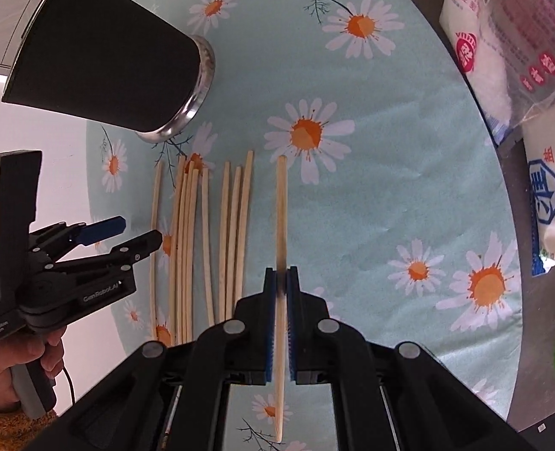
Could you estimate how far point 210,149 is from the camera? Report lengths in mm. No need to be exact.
About 201 millimetres
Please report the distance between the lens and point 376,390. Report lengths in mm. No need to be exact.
About 47 millimetres
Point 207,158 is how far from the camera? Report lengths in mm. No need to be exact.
About 203 millimetres
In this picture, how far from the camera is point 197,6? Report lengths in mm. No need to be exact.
About 203 millimetres
